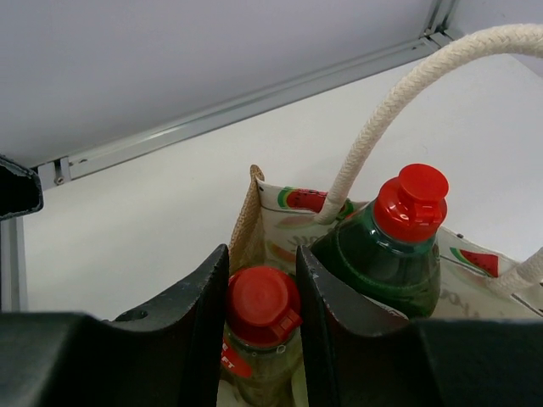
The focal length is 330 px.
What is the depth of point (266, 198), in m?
0.21
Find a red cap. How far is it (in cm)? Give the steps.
Pixel: (410, 208)
Edges: (395, 238), (430, 167)
Apparent size = √((430 - 395)² + (238 - 167)²) = 79 px
Real size ≈ 3.4 cm
Depth = focal length · real size / apparent size = 330 · 3.4 / 79 = 14.2 cm
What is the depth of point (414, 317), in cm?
18.8
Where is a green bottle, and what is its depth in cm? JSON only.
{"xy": [382, 250], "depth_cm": 15.7}
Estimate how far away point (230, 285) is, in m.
0.12
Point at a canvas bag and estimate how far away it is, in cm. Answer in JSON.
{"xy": [485, 284], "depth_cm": 19.2}
